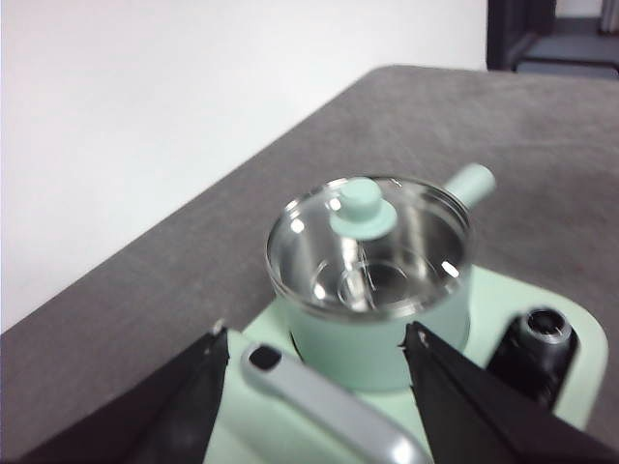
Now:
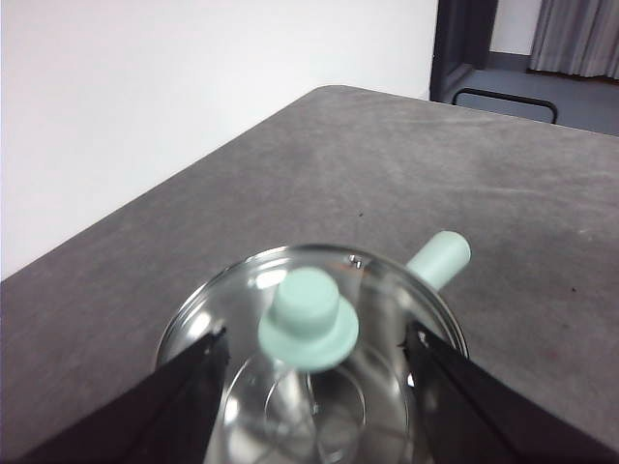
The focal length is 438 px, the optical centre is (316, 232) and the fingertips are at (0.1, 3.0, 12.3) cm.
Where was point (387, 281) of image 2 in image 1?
[420, 196]
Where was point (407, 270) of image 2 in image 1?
[434, 185]
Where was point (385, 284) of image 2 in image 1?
[418, 199]
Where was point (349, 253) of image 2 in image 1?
[393, 179]
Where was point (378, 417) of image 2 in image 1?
[416, 287]
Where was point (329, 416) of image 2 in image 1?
[382, 293]
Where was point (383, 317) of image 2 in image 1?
[418, 222]
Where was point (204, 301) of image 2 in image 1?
[297, 211]
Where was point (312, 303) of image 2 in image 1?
[362, 195]
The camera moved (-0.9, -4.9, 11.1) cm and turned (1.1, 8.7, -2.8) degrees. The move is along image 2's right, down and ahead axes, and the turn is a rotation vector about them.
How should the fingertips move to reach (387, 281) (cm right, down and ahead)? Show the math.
Same point in image 1: (420, 196)
Lens distortion: small
With the camera's turn undone = (420, 196) rotated by (-1.1, -8.7, 2.8) degrees = (353, 209)
Parallax in y = 209 - 281 = -72 px
Pixels from centre = 209 - 232 = -23 px
Depth = (focal length · move down - pixels from centre · move ahead) / parallax = (438 · (-4.9) - (-23) · 11.1) / (-72) = (-2146.2 - (-255.3)) / (-72) = -1890.9 / (-72) = 26.3 cm
Right of the camera = (x - centre x) · depth / focal length = (387 - 316) · 26.3 / 438 = 4.3 cm
Down from the camera = (y - centre y) · depth / focal length = (281 - 232) · 26.3 / 438 = 2.9 cm
From the fingertips = (right, down, depth) - fingertips = (4.3, 2.9, 26.3) - (0.1, 3.0, 12.3) = (4.2, -0.1, 14.0) cm
Between the fingers? no
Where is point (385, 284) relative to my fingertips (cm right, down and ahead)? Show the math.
Same point in image 1: (418, 199)
Lens distortion: small
With the camera's turn undone = (418, 199) rotated by (-1.1, -8.7, 2.8) degrees = (351, 211)
Parallax in y = 211 - 284 = -73 px
Pixels from centre = 211 - 232 = -21 px
Depth = (focal length · move down - pixels from centre · move ahead) / parallax = (438 · (-4.9) - (-21) · 11.1) / (-73) = (-2146.2 - (-233.1)) / (-73) = -1913.1 / (-73) = 26.2 cm
Right of the camera = (x - centre x) · depth / focal length = (385 - 316) · 26.2 / 438 = 4.1 cm
Down from the camera = (y - centre y) · depth / focal length = (284 - 232) · 26.2 / 438 = 3.1 cm
From the fingertips = (right, down, depth) - fingertips = (4.1, 3.1, 26.2) - (0.1, 3.0, 12.3) = (4.0, 0.1, 13.9) cm
Between the fingers? no
